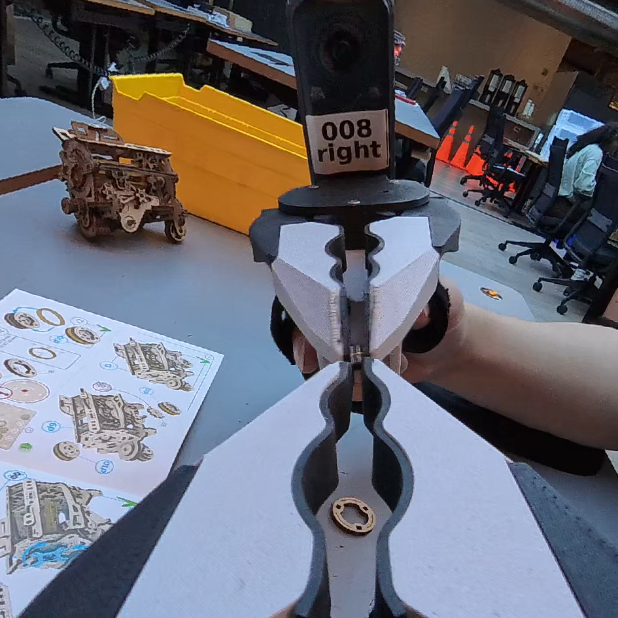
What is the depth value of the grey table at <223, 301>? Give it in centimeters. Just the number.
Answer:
46.6
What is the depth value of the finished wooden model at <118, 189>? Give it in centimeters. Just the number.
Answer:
48.4
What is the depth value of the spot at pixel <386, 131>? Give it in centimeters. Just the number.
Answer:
27.5
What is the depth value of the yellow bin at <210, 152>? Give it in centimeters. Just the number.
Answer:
59.3
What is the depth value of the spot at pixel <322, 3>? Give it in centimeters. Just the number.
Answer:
24.3
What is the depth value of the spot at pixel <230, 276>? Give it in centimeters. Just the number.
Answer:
51.6
